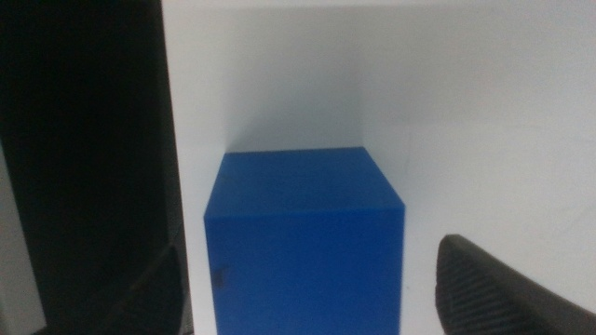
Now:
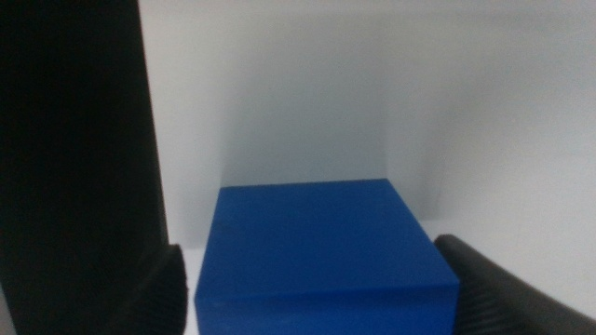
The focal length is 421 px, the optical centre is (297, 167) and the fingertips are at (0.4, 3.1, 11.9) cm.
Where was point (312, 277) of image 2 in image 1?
[293, 206]
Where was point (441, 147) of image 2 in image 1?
[408, 120]
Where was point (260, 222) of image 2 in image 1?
[255, 174]
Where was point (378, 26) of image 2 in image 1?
[353, 16]
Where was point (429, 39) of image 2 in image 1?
[395, 27]
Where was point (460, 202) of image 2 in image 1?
[426, 167]
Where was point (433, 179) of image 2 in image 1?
[402, 147]
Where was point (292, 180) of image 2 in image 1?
[284, 148]
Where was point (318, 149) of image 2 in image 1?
[306, 122]
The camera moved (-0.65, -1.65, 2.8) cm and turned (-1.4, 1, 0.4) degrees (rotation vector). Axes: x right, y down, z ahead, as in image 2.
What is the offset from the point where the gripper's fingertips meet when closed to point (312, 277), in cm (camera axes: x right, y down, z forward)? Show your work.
Match in image 1: (293, 206)
Lens distortion: small
With the camera's turn undone = (293, 206) rotated by (1.4, -1, -0.4) degrees = (286, 196)
Parallax in y = 196 - 277 = -81 px
Pixels from centre = 196 - 167 = 29 px
Depth = (focal length · move down - pixels from centre · move ahead) / parallax = (421 · (-1.65) - 29 · 2.8) / (-81) = (-694.65 - 81.2) / (-81) = -775.85 / (-81) = 9.6 cm
Right of the camera = (x - centre x) · depth / focal length = (312 - 297) · 9.6 / 421 = 0.3 cm
Down from the camera = (y - centre y) · depth / focal length = (277 - 167) · 9.6 / 421 = 2.5 cm
Offset = (right, down, depth) - fingertips = (0.3, 2.5, 9.6) - (0.4, 3.1, 11.9) = (-0.1, -0.6, -2.3) cm
Between the fingers? maybe
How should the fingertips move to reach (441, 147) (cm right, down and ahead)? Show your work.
Match in image 1: (408, 120)
Lens distortion: small
With the camera's turn undone = (408, 120) rotated by (1.4, -1, -0.4) degrees = (400, 109)
Parallax in x = 400 - 441 = -41 px
Pixels from centre = 400 - 297 = 103 px
Depth = (focal length · move right - pixels from centre · move ahead) / parallax = (421 · (-0.65) - 103 · 2.8) / (-41) = (-273.65 - 288.4) / (-41) = -562.05 / (-41) = 13.7 cm
Right of the camera = (x - centre x) · depth / focal length = (441 - 297) · 13.7 / 421 = 4.7 cm
Down from the camera = (y - centre y) · depth / focal length = (147 - 167) · 13.7 / 421 = -0.7 cm
Offset = (right, down, depth) - fingertips = (4.7, -0.7, 13.7) - (0.4, 3.1, 11.9) = (4.3, -3.8, 1.8) cm
Between the fingers? no
